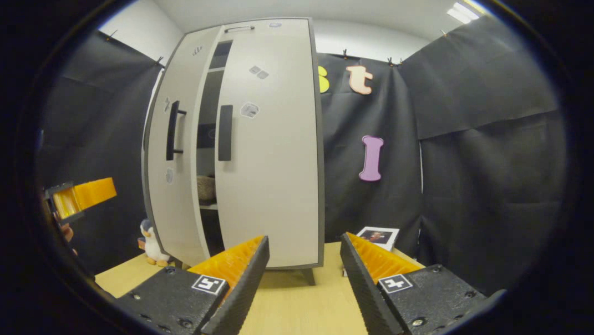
- Check whether pixel <221, 126> lies at a greater depth than pixel <380, 49>. (yes/no)
- no
- For this image, determine the depth of pixel <199, 200>.
- about 40.4 cm
- Tell me how far into the scene pixel <258, 215> sits, measured from the camera.
- about 41.7 cm
- how far away is pixel <435, 177> from the camera in this shot
- about 82.8 cm
